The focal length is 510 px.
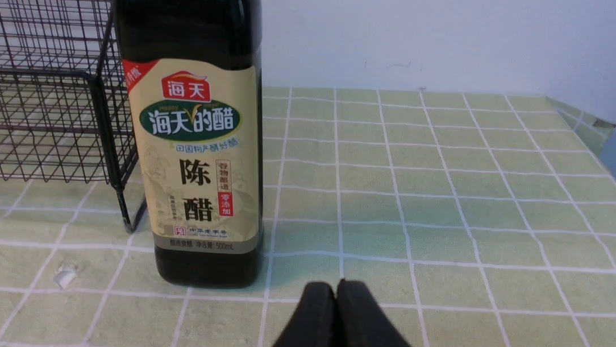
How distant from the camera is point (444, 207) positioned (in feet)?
1.385

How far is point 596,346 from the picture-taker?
31.3 centimetres

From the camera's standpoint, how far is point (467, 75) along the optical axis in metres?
0.585

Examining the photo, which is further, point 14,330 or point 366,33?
point 366,33

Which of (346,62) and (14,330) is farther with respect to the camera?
(346,62)

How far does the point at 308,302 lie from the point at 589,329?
0.294 m

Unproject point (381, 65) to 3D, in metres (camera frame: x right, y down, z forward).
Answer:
(0.082, -0.120, 0.578)

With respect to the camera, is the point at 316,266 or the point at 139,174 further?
the point at 139,174

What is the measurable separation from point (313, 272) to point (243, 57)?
0.563 ft

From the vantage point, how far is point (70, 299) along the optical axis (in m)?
0.327

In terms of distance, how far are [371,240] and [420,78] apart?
27.0 centimetres

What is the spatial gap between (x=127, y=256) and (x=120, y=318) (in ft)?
0.178

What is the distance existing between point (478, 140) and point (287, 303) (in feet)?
0.932

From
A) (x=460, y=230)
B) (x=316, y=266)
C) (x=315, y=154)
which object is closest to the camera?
(x=316, y=266)

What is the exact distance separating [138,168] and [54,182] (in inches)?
2.57

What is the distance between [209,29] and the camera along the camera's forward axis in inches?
8.94

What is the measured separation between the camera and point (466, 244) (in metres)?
0.385

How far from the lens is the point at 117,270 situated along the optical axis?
0.350 m

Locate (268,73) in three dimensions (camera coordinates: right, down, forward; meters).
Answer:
(-0.044, -0.113, 0.585)

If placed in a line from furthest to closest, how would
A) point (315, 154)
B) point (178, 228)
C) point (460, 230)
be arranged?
point (315, 154), point (460, 230), point (178, 228)

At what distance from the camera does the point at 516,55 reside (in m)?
0.567

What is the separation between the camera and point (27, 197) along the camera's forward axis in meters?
0.408

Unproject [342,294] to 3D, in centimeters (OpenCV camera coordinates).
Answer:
(0.7, 2.5, 10.5)
